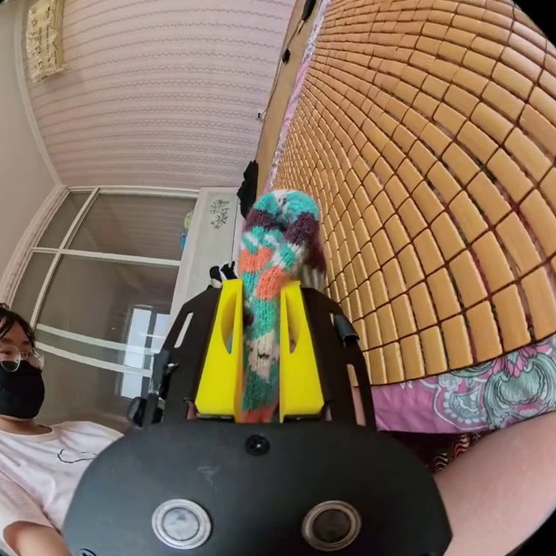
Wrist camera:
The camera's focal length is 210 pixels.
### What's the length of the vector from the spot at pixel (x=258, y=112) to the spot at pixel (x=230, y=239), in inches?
~50.5 inches

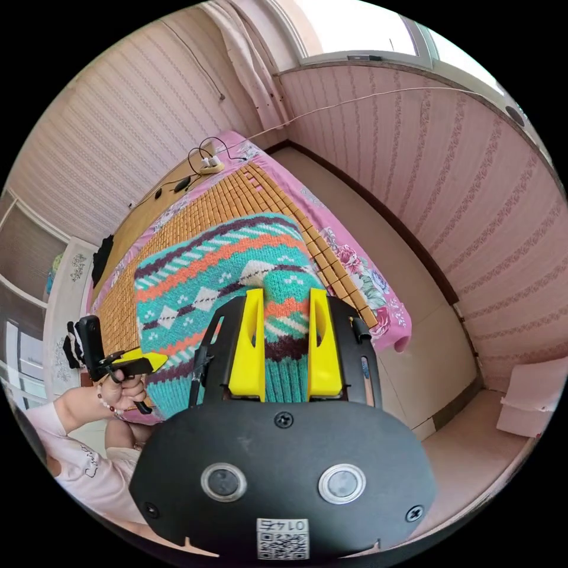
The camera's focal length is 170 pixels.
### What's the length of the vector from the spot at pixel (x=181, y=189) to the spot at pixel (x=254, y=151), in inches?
~23.7 inches

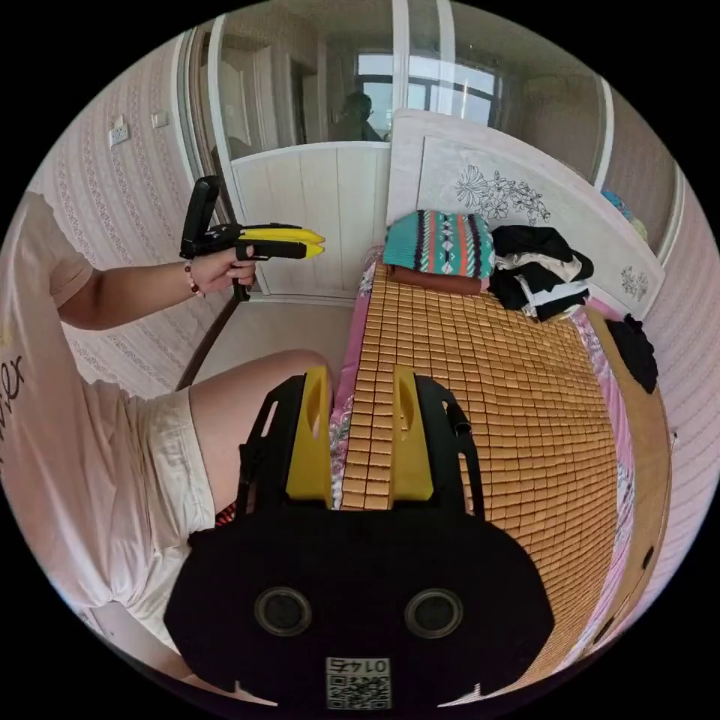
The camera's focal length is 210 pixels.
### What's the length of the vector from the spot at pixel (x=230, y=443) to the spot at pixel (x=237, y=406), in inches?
~2.4 inches

